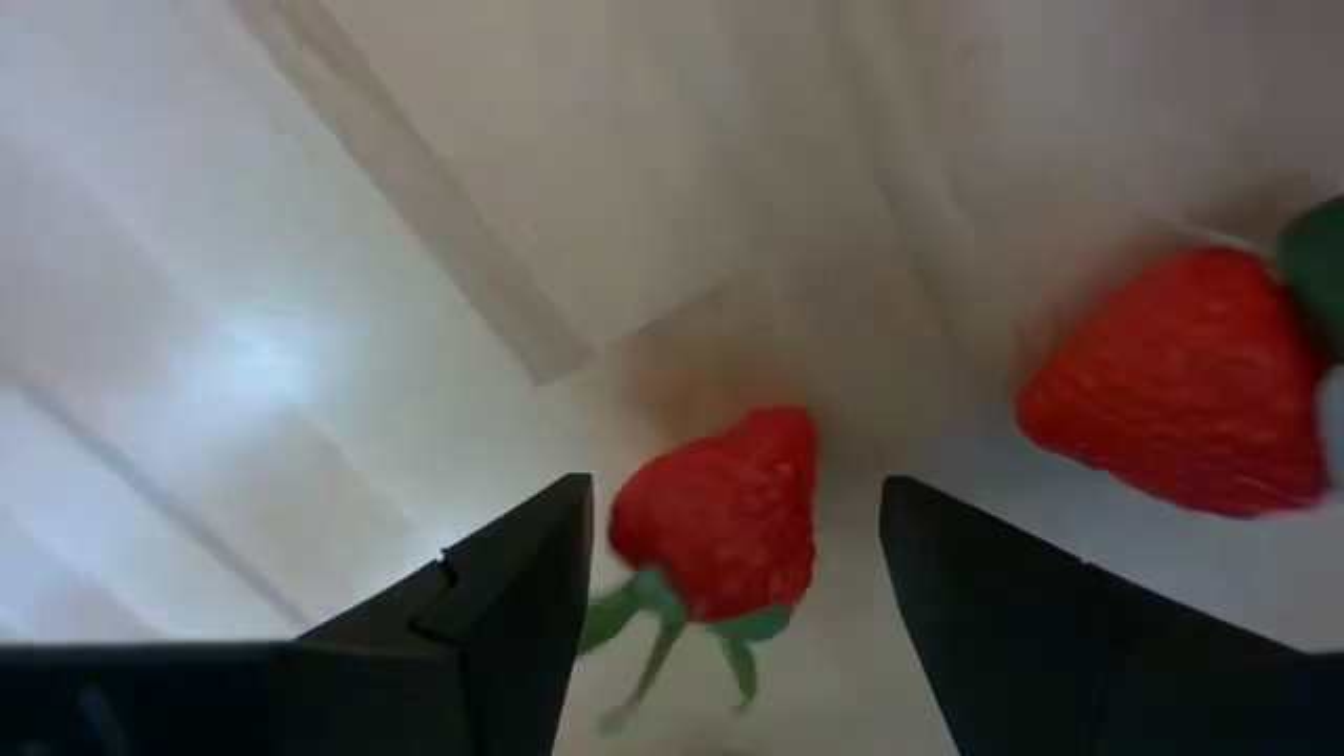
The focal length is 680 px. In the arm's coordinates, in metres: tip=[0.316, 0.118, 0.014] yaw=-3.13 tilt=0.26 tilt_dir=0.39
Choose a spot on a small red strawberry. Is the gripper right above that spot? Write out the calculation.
Small red strawberry: at (710, 511)
Going straight down, the gripper lands at: (740, 502)
Gap right in the image ≈ -0.003 m
Gap up in the image ≈ 0.008 m
Image right, in the arm's axes = (cos(yaw), sin(yaw)) = (cos(-3.13), sin(-3.13)) = (-1.000, -0.012)
Image up, in the arm's axes = (-sin(yaw), cos(yaw)) = (0.012, -1.000)
Move = gap right * image right + gap up * image up = -0.003 * (-1.000, -0.012) + 0.008 * (0.012, -1.000) = (0.003, -0.008) m
Goal = tip + move = (0.316, 0.118) + (0.003, -0.008) = (0.319, 0.110) m
Distance to move = sqrt(0.003^2 + (-0.008)^2) = 0.009 m
Lined up (within 0.02 m)? 0.009 < 0.02, so yes
